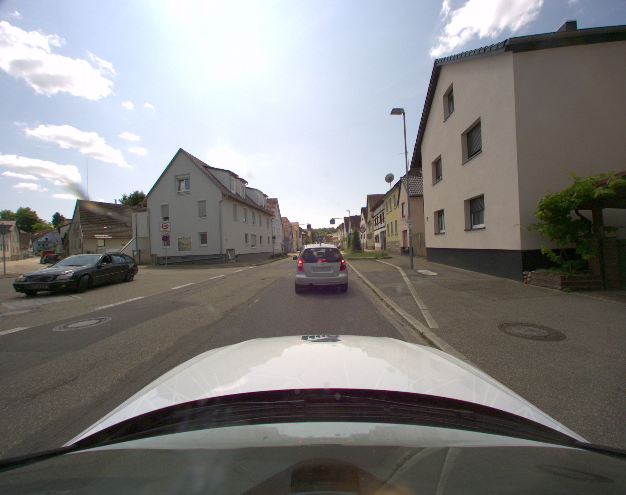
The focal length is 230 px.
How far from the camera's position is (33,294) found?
8304 mm

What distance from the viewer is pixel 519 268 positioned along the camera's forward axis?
6959 mm

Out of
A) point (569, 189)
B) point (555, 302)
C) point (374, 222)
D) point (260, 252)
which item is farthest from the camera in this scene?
point (374, 222)

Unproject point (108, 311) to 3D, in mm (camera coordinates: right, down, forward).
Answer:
(-5276, 1620, 5912)

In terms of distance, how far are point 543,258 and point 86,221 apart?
163ft

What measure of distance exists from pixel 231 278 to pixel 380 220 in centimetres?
2790

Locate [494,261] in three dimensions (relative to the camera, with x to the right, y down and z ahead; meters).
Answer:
(6.21, 0.53, 8.19)

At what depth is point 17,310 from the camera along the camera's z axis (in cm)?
601

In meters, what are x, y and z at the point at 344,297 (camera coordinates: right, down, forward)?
(0.81, 1.53, 7.05)

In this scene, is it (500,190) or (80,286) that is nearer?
(500,190)

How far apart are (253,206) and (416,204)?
1832cm

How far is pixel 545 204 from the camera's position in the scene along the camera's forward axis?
19.3ft

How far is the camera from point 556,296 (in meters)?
5.24

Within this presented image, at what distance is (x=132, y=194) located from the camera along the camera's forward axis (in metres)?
53.5

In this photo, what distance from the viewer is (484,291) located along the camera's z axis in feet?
20.4

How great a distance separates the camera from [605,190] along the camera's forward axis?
4971 mm

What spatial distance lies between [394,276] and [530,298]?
512cm

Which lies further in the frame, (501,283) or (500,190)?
(500,190)

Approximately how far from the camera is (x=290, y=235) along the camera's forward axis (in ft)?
180

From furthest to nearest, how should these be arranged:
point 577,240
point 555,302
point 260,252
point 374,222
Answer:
point 374,222
point 260,252
point 577,240
point 555,302

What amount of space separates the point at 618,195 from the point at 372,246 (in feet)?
134

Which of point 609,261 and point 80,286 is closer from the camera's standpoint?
point 609,261

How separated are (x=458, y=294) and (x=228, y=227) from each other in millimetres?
21303
